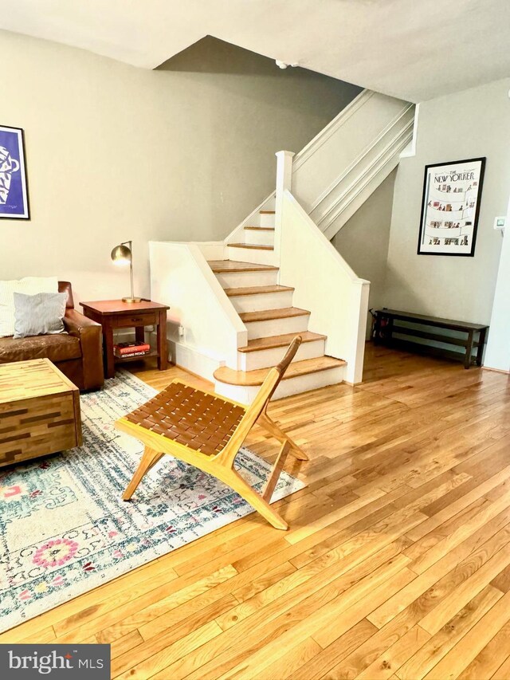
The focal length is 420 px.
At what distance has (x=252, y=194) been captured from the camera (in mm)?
4922

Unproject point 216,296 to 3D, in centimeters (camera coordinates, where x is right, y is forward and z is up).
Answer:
(-31, 342, 35)

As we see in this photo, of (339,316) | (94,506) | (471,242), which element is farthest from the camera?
(471,242)

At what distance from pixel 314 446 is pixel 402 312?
302cm

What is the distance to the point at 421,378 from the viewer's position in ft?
12.9

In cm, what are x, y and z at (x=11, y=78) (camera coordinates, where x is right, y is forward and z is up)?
(-195, 339, 209)

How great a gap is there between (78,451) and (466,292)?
13.3 ft

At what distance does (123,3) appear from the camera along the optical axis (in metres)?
2.79

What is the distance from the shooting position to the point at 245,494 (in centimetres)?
180

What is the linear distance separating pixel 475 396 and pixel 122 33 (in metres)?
4.00

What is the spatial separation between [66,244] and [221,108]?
7.16 ft

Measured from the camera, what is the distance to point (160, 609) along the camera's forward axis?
1.43m

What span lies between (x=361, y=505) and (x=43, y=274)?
3.29 meters

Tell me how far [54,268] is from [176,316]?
1.16 m

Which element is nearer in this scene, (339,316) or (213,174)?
(339,316)

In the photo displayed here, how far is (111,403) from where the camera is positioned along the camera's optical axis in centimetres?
311

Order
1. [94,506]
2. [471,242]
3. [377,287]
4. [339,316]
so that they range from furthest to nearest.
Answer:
[377,287] > [471,242] > [339,316] > [94,506]

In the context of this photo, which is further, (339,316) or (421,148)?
(421,148)

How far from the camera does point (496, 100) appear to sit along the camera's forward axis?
409 cm

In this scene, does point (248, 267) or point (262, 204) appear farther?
point (262, 204)

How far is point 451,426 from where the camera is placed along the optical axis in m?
2.90

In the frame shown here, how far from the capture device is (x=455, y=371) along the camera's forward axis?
13.7ft

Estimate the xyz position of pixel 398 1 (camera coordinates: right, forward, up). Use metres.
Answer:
(0.91, 2.68, 2.14)
